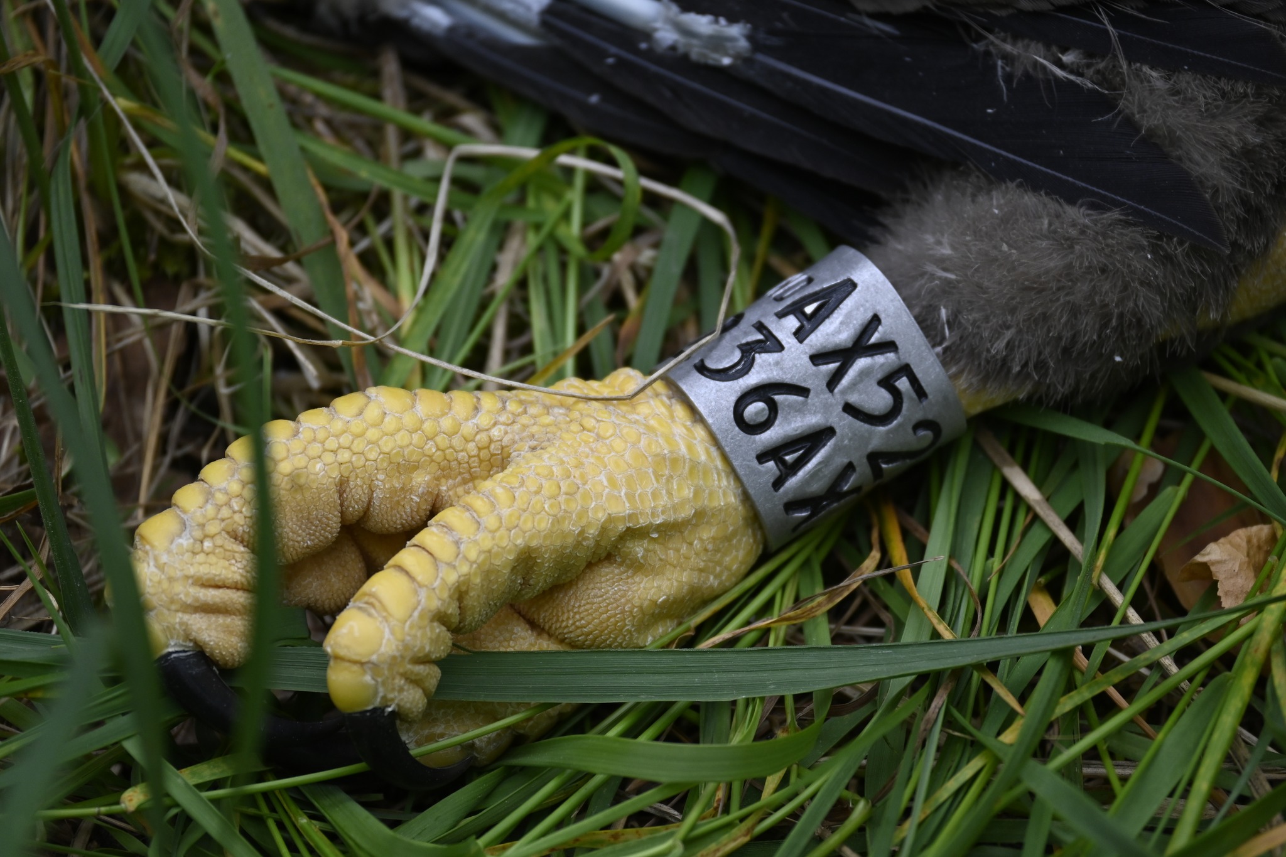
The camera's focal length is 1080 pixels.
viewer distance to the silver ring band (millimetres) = 159
